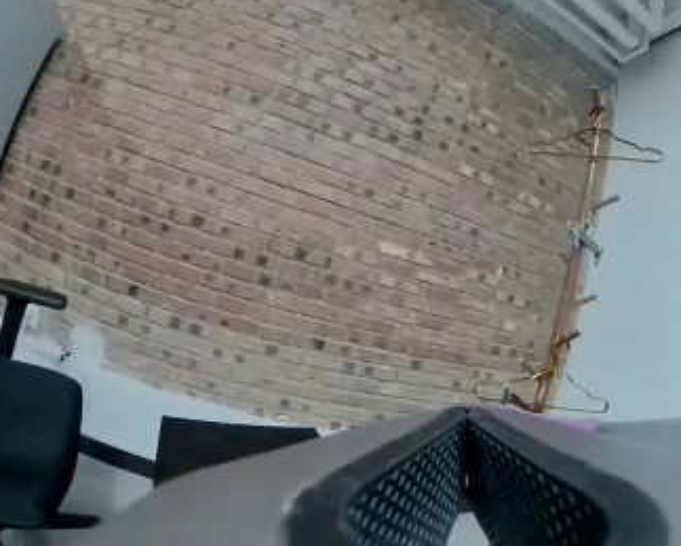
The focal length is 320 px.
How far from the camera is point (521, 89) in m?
1.18

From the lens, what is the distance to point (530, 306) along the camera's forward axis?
1.23 metres

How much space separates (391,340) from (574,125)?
139.7 centimetres

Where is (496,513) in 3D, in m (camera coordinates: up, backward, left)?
(-0.078, -0.080, -0.042)

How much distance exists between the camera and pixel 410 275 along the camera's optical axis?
1.19m

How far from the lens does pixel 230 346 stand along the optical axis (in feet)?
3.82

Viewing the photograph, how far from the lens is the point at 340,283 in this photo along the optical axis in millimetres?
1179

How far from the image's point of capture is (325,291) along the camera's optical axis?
117.6cm

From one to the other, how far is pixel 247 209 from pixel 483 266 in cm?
92.2

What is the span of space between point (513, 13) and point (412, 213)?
48.04 inches

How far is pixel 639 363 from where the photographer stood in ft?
2.83

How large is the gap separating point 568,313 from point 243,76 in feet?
4.38

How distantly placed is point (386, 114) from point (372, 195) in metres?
0.32

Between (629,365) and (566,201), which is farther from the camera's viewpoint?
(566,201)

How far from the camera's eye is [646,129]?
99.1 cm

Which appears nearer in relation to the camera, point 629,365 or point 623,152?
point 629,365

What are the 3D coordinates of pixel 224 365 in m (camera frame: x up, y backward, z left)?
(-0.321, -1.167, 0.417)

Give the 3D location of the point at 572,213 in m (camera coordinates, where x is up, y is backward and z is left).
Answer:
(0.287, -1.228, -1.087)

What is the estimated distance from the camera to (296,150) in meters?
1.14

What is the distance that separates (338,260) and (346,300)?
0.482ft
